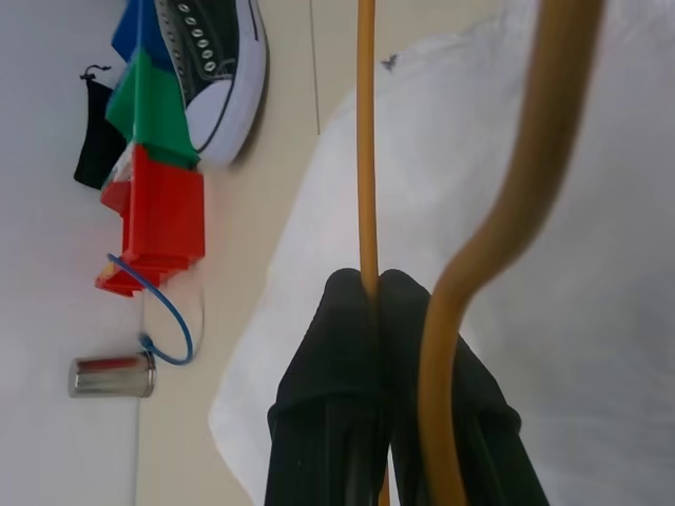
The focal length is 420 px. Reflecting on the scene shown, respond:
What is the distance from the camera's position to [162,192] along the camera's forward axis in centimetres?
41.7

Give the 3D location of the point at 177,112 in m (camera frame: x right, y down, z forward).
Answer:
(-0.176, -0.159, 0.455)

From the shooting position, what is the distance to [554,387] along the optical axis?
0.153m

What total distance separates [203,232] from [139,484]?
32.1 centimetres

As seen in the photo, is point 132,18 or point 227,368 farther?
point 132,18

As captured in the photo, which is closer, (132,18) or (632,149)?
(632,149)

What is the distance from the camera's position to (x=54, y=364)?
0.486 metres

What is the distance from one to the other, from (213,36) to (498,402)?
41.3 centimetres

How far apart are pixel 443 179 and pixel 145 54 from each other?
0.400m

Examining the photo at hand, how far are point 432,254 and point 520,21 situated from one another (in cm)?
11.0

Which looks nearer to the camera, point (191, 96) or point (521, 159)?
point (521, 159)

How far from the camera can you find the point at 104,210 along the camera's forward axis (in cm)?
56.0

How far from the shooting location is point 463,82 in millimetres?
197

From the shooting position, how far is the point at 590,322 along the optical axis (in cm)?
14.7

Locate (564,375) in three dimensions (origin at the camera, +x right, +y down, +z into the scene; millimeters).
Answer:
(84, 44, 151)

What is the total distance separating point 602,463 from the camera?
140 mm

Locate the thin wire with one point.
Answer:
(367,125)

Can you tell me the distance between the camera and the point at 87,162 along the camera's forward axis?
1.781 ft
